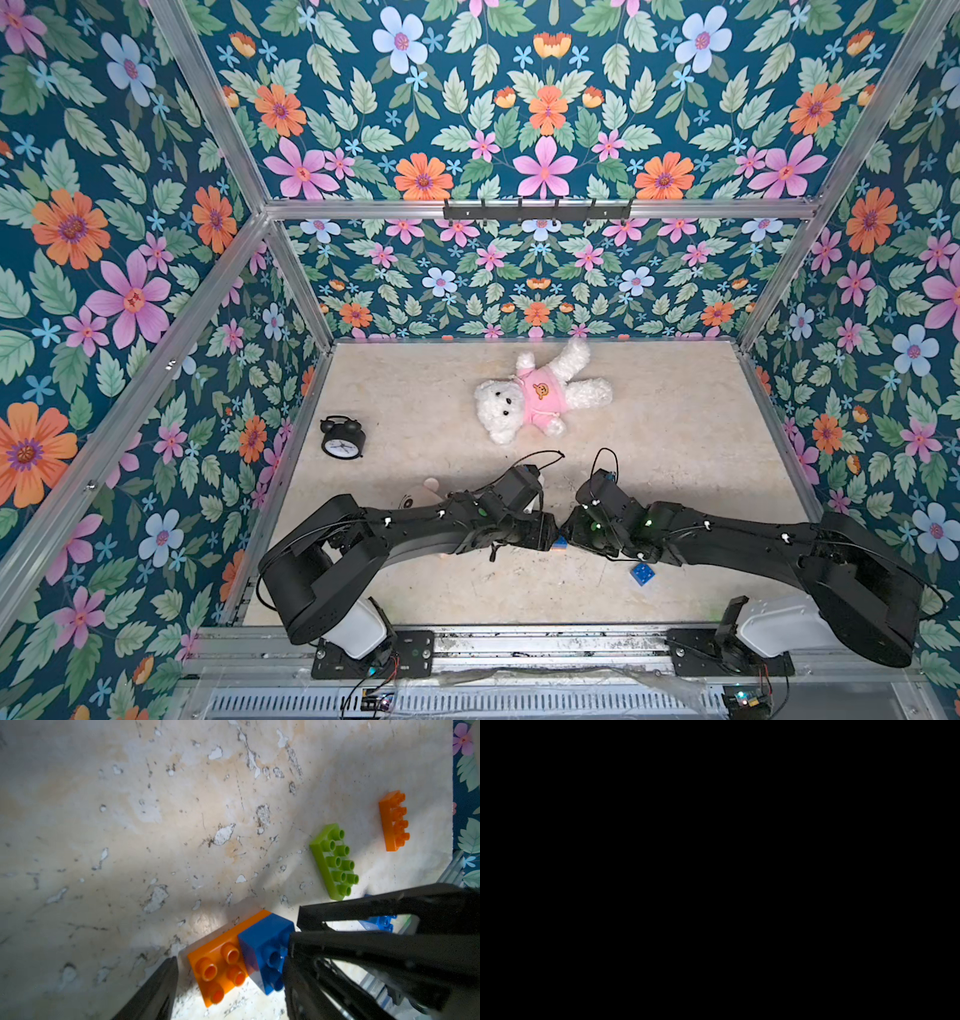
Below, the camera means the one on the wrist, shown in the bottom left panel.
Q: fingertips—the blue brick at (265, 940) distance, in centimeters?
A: That's about 2.3 cm.
